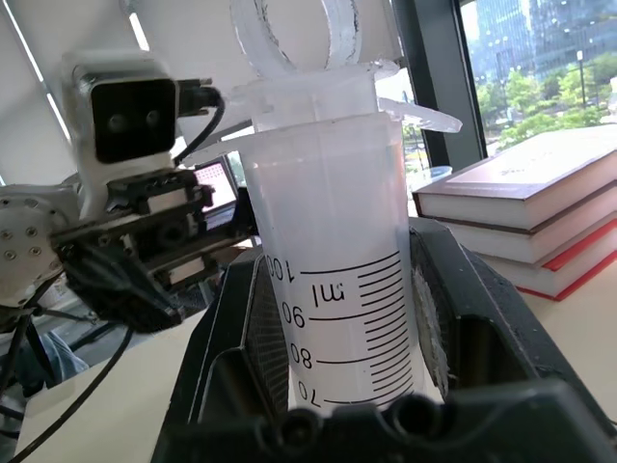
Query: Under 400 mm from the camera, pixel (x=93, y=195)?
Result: yep
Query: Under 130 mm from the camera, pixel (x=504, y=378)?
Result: yep
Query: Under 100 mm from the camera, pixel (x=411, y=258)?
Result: yep
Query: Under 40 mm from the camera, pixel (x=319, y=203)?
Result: nope
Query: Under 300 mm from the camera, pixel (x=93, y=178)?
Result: yep
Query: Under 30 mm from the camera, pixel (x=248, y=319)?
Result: nope
